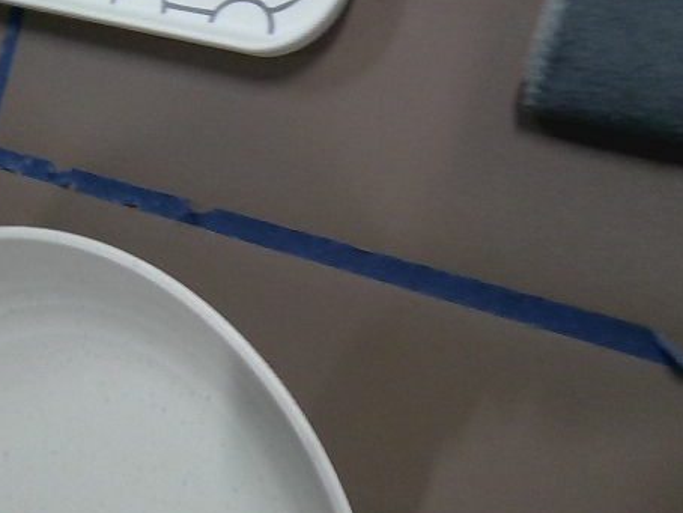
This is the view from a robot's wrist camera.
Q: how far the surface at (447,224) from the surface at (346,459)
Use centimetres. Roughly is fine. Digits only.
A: 9
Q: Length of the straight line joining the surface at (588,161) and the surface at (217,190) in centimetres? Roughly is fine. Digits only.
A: 14
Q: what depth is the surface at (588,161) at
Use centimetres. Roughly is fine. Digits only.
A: 23
